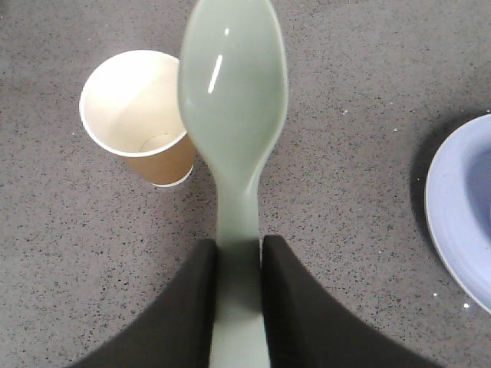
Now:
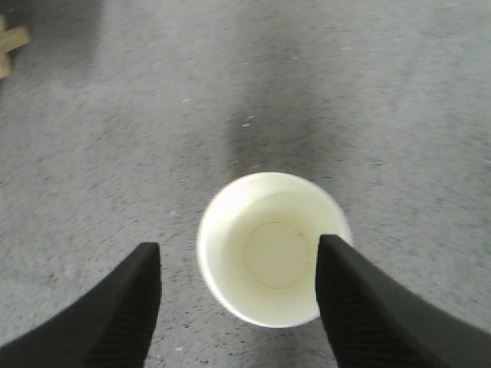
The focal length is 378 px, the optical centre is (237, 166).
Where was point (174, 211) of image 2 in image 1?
[76, 129]
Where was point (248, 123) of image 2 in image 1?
hidden
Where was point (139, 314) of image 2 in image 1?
on the gripper
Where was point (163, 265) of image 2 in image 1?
[65, 174]
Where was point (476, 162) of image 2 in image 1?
[325, 79]
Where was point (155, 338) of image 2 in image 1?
[58, 234]
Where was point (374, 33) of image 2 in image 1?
out of view
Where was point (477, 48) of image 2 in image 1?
out of view
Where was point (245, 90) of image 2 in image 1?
[141, 29]
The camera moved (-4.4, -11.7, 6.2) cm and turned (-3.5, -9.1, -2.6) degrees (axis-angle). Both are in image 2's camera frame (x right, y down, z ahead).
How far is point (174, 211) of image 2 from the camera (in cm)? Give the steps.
Same point in image 1: (76, 129)
Lens distortion: small
With the camera's turn undone = (76, 129) rotated by (3.5, 9.1, 2.6) degrees = (144, 102)
Shift in y = 102 - 211 = -109 px
Pixels from centre = 102 - 166 = -64 px
Depth = (focal length * move down - pixels from centre * move ahead) / shift = (378 * (-11.7) - (-64) * 6.2) / (-109) = (-4422.6 - (-396.8)) / (-109) = -4025.8 / (-109) = 36.9 cm
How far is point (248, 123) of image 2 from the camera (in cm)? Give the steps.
Same point in image 1: hidden, so can't triangulate
Depth by eye ~ 38.5 cm
